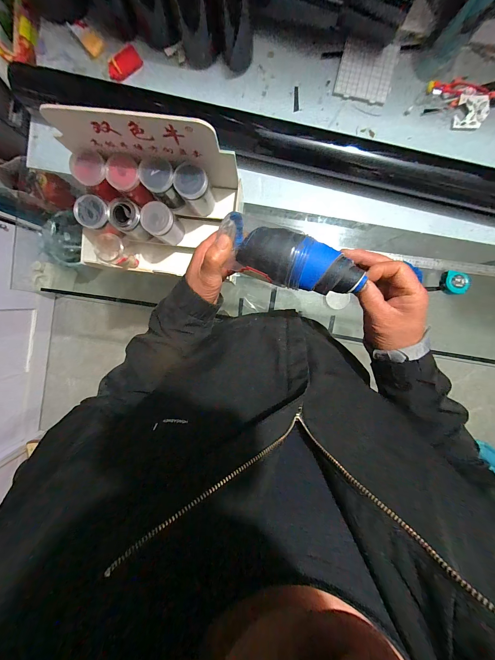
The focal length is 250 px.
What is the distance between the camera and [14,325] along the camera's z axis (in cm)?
131.9

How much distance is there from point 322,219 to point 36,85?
87.9cm

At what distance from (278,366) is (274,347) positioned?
0.04 m

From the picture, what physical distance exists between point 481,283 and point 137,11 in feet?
4.24

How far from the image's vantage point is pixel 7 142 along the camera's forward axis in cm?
126.1

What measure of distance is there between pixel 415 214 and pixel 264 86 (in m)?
0.57

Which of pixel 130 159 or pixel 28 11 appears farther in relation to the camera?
pixel 28 11

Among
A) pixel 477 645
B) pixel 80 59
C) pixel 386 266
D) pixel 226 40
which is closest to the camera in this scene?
pixel 477 645

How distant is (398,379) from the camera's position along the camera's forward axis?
33.7cm

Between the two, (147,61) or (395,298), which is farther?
(147,61)

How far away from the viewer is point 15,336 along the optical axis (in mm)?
1334

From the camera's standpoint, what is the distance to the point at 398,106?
0.70 meters

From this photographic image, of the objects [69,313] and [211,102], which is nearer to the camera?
[211,102]

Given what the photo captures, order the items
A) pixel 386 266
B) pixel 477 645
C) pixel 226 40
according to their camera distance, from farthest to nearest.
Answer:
pixel 226 40, pixel 386 266, pixel 477 645

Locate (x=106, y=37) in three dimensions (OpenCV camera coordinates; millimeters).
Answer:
(-392, -814, 696)

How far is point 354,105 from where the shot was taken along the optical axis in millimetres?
702

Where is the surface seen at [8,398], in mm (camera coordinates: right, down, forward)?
(-1253, 361, 1341)

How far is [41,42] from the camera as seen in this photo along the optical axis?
0.71 metres

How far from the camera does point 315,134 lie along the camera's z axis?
73.2cm

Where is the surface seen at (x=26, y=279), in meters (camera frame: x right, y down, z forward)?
(-1.130, -0.262, 1.300)

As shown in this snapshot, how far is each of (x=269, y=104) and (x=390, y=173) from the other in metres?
0.42

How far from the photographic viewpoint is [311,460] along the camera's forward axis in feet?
0.66

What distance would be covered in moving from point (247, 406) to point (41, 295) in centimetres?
167.3
